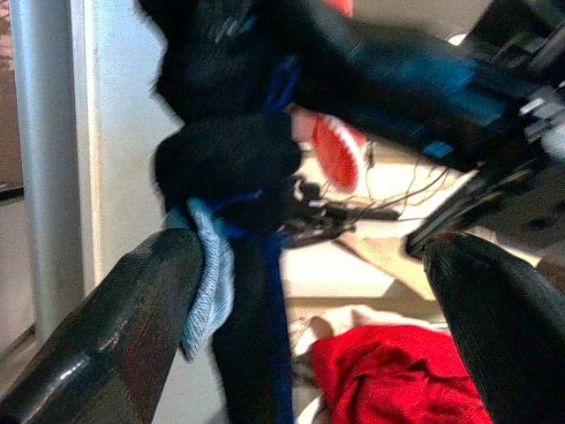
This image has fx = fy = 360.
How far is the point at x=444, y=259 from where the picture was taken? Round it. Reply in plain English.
4 inches from the camera.
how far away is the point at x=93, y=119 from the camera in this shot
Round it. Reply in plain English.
Somewhere near 12 inches.
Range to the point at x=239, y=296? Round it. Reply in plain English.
4 inches, roughly.
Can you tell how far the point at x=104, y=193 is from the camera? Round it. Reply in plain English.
Around 13 inches.
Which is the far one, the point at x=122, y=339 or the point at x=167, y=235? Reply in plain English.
My answer is the point at x=167, y=235.
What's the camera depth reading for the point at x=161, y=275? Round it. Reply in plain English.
The depth is 3 inches.
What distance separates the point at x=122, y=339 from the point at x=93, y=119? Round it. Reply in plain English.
My estimate is 12 inches.
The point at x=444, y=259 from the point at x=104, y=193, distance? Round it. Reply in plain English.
~12 inches
